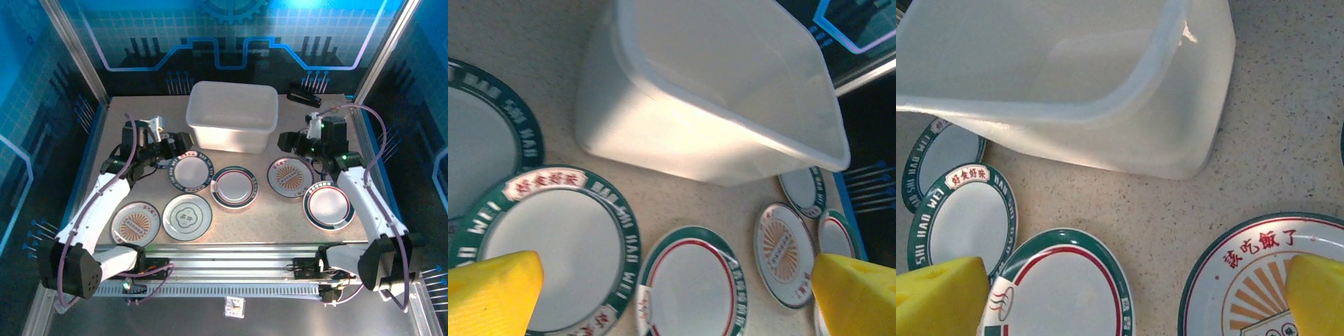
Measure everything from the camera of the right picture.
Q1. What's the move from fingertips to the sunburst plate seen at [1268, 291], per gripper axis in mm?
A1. 105 to the right, 144 down, 117 forward

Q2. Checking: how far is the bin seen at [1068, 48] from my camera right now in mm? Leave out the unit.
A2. 477

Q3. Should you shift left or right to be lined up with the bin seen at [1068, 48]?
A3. left

